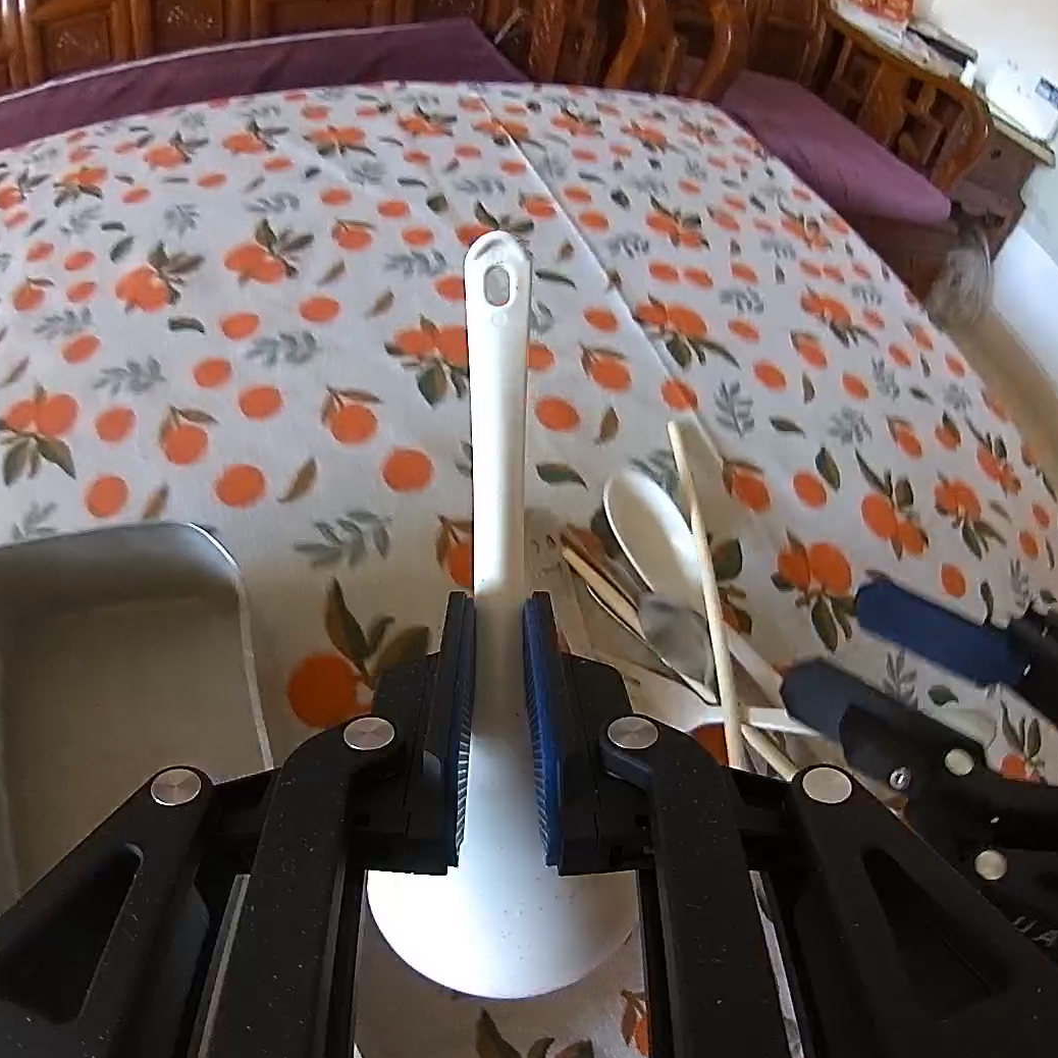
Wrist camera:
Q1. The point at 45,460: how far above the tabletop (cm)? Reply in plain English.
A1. It's 0.0 centimetres up.

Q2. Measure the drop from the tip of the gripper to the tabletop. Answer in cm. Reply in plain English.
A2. The tips are 9.1 centimetres up.

